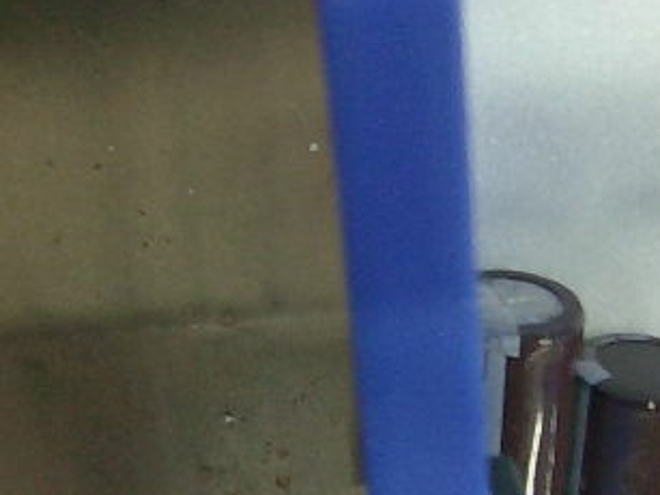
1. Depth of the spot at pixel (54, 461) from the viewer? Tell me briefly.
Approximately 24.2 cm.
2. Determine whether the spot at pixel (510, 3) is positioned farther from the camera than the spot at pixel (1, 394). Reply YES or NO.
NO.
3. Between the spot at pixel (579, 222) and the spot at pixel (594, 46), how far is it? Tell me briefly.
I get 3.9 cm.
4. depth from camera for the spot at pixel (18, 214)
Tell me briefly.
It's roughly 21.7 cm from the lens.
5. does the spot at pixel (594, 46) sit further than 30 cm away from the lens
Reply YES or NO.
NO.
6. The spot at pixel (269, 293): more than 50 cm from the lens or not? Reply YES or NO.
NO.
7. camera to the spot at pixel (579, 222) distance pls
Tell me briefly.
Roughly 21.8 cm from the viewpoint.
